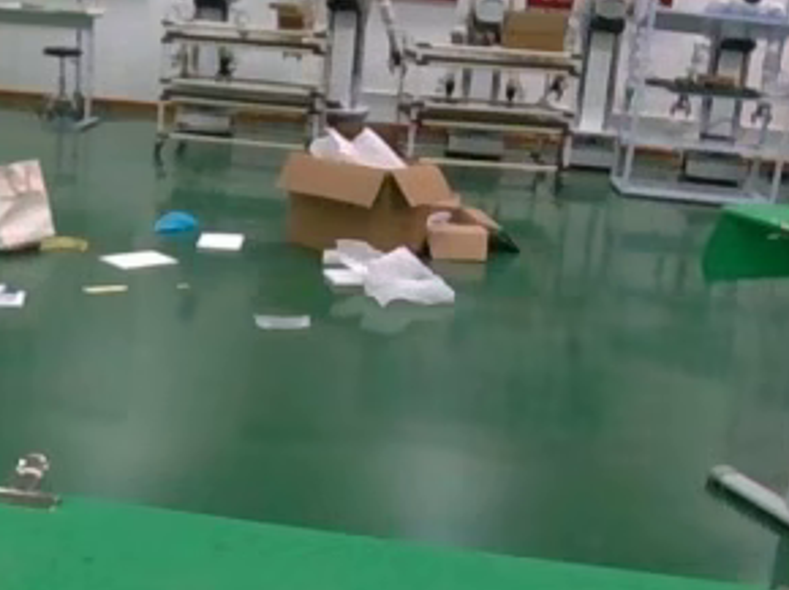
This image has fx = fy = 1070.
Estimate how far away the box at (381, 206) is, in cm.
433.9
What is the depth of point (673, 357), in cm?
348.1
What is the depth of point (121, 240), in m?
4.298
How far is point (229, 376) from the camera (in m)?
3.101
